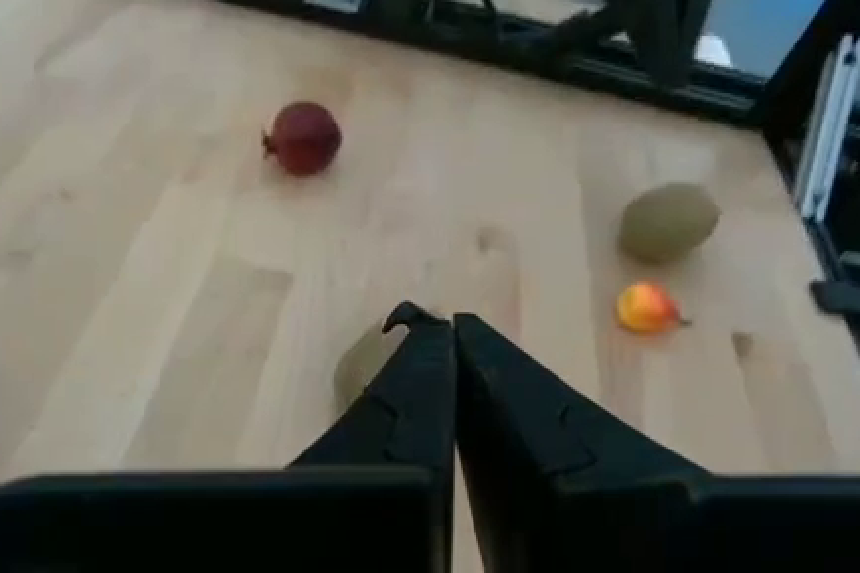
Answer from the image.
**I'm curious how wide the red fruit is. Give it in centimetres.**
4.6 cm

**Range to the red fruit? Give it in centimetres.**
42.2 cm

